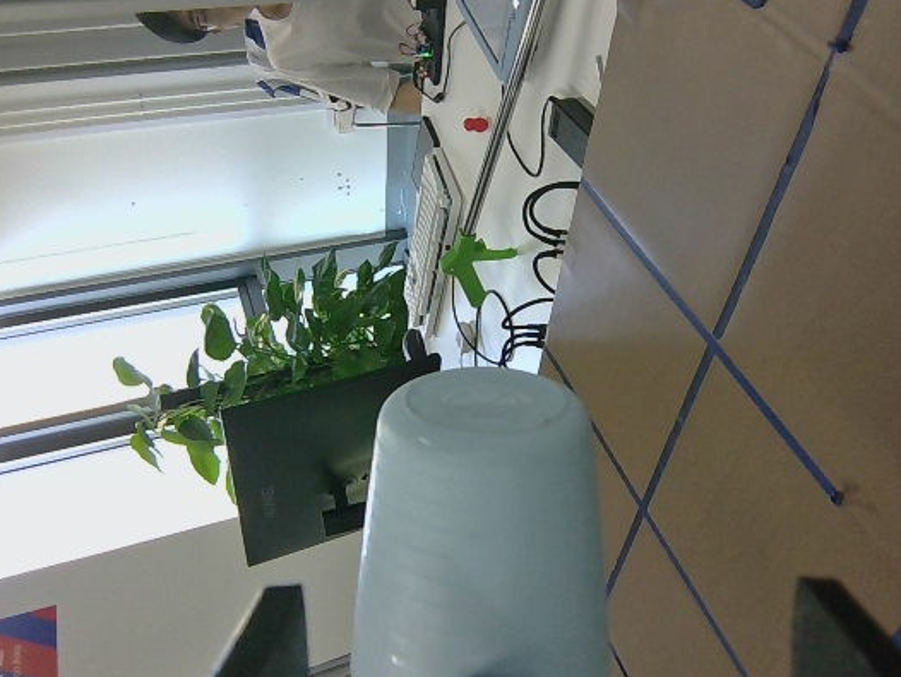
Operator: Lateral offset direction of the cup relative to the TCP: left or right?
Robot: Left
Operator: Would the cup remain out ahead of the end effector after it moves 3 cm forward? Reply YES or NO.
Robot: YES
